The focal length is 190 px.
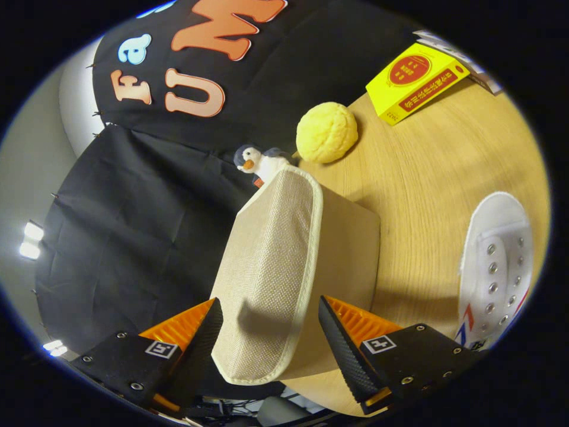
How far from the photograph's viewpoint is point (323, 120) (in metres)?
0.347

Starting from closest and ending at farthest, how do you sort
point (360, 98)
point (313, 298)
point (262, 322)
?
point (262, 322), point (313, 298), point (360, 98)

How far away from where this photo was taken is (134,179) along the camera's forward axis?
0.824 m

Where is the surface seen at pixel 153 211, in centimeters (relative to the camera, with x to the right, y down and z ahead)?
(-67.0, -2.0, 83.7)

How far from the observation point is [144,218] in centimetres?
80.7

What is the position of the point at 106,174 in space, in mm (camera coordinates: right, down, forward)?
(-1005, -276, 741)

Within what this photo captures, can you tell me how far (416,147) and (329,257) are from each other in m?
0.239

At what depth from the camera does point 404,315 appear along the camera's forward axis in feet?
0.504

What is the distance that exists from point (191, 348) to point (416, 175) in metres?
0.313

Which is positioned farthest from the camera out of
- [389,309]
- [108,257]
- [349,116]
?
[108,257]

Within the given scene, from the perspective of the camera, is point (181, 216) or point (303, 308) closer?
point (303, 308)

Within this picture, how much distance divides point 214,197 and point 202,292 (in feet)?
1.936

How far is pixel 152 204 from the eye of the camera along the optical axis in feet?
2.759

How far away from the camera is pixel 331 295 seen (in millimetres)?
165

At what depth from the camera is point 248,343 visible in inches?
4.61

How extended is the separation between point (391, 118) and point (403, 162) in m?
0.111

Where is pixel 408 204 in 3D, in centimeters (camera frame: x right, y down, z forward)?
(16.6, -1.5, 22.3)

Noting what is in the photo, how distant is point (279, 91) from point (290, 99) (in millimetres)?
53

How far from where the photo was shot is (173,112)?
708 millimetres

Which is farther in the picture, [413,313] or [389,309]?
[389,309]

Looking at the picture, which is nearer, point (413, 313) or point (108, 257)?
point (413, 313)

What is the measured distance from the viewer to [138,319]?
24.51 inches

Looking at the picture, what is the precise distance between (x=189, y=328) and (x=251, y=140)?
3.016 ft
